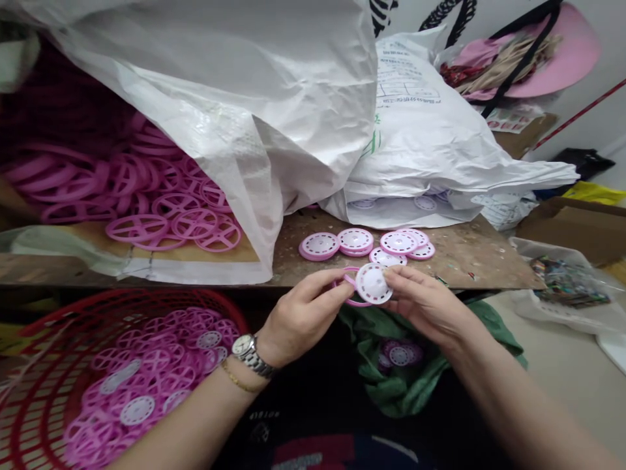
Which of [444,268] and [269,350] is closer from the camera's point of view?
[269,350]

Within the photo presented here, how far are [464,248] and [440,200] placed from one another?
0.190 metres

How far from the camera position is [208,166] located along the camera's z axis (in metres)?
0.150

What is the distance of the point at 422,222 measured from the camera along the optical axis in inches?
15.90

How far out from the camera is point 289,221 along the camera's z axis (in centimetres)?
42.8

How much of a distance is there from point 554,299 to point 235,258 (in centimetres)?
182.0

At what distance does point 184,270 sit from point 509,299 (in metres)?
1.596

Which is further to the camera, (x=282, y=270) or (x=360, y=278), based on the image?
(x=282, y=270)

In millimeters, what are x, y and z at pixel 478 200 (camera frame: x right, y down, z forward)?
(806, -224, 924)

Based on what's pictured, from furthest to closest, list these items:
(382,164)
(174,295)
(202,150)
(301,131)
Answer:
(174,295) > (382,164) > (301,131) > (202,150)

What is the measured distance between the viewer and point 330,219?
433mm

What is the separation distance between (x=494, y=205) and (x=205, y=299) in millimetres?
1332

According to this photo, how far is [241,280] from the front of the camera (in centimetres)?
31.8

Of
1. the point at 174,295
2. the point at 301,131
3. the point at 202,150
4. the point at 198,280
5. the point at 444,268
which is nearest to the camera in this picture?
the point at 202,150

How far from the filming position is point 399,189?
37.4 cm

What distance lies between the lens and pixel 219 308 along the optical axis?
0.687m

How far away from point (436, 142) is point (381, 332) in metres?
0.542

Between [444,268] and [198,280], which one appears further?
[444,268]

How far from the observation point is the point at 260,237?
0.231m

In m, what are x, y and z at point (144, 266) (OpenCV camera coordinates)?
(-0.216, 0.054, 0.290)

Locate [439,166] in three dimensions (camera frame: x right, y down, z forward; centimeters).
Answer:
(22.4, -16.0, 34.2)

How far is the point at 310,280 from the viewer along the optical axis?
21.3 centimetres

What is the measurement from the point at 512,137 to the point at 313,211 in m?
0.981
